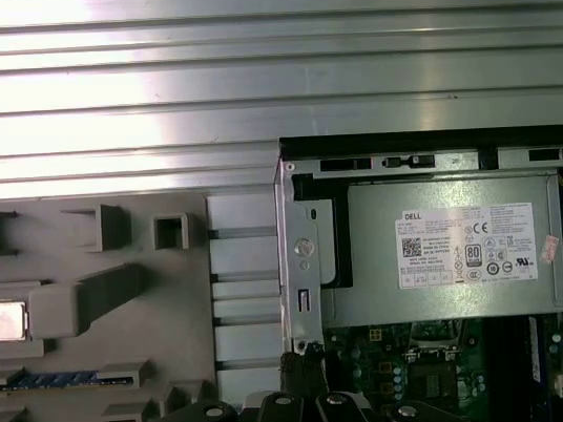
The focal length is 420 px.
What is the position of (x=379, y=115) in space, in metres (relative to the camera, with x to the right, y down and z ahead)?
(0.092, -0.089, 0.390)

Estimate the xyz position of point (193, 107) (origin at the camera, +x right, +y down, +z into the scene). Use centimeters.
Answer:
(-8.1, -9.6, 38.4)

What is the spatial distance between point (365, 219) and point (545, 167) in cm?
10.2

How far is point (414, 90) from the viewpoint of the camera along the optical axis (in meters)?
0.39

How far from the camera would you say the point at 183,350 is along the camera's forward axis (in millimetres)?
373

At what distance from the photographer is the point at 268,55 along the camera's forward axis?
38.8cm

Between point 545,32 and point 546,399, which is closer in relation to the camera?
point 546,399

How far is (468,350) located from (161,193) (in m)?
0.31

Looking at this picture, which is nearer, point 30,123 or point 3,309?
point 3,309

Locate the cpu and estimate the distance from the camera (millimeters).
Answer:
(7, 321), 353 millimeters

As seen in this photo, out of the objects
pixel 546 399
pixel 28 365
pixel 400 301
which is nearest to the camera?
pixel 400 301

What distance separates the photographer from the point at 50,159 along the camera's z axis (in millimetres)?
380

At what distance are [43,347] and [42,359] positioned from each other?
0.063 feet

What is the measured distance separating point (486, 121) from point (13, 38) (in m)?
0.45

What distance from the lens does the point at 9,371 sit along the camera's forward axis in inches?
14.18

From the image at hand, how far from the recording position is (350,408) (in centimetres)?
10.7

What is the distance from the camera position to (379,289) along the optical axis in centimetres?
22.6

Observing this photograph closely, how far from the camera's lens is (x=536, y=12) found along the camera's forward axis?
0.40 m
